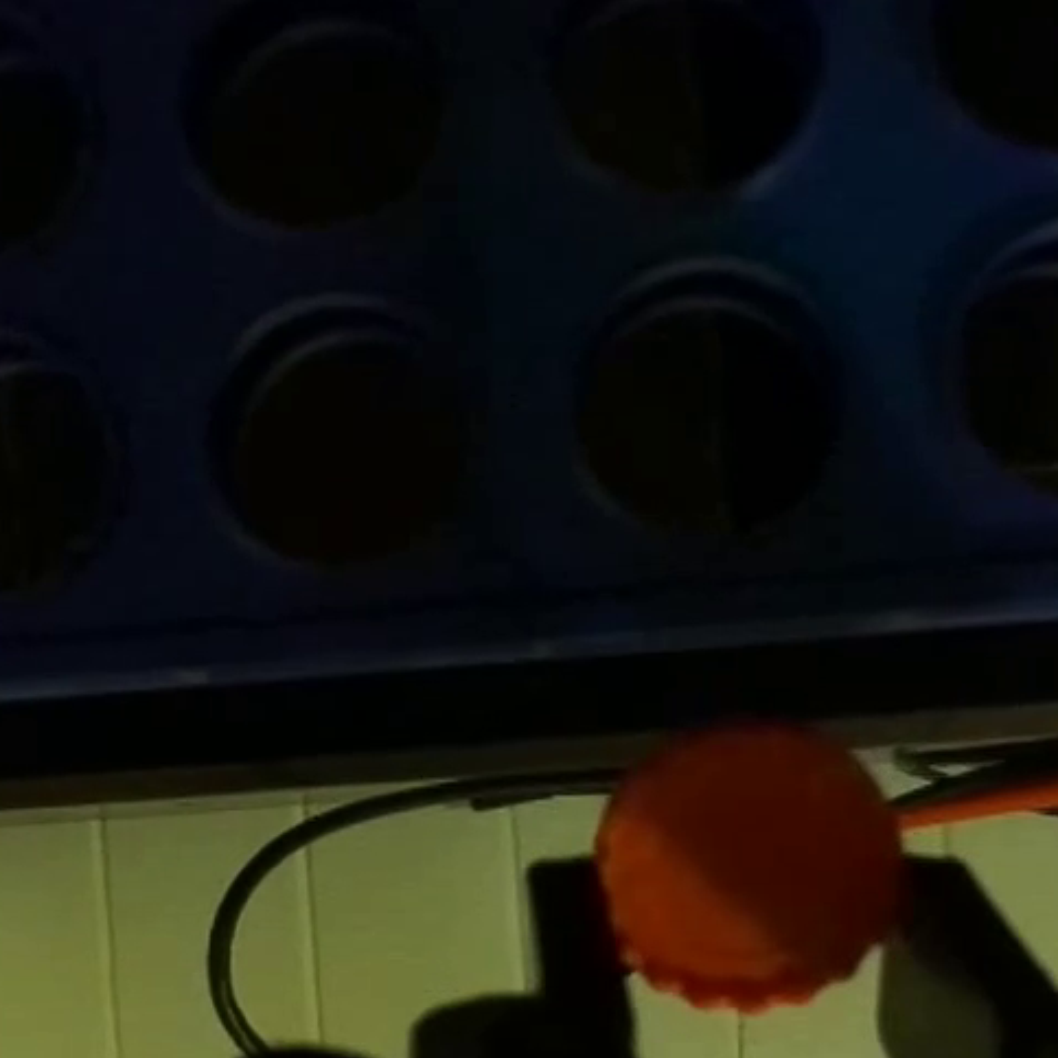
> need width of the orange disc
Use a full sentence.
The width of the orange disc is 2.9 cm.
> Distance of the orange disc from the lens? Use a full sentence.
From where the picture was taken, the orange disc is about 15.5 cm away.
